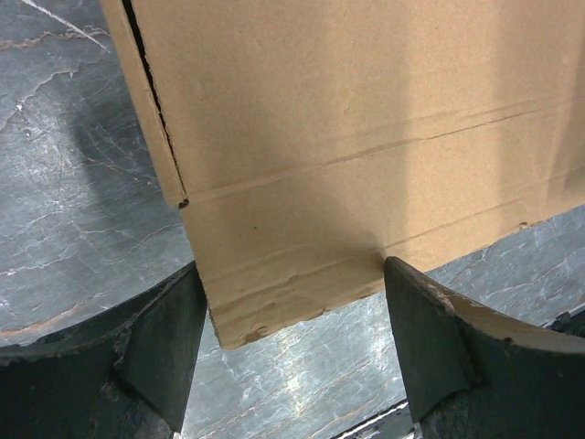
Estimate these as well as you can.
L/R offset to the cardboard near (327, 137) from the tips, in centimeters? 1.2 centimeters to the right
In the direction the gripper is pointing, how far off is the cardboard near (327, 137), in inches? 0.6 inches
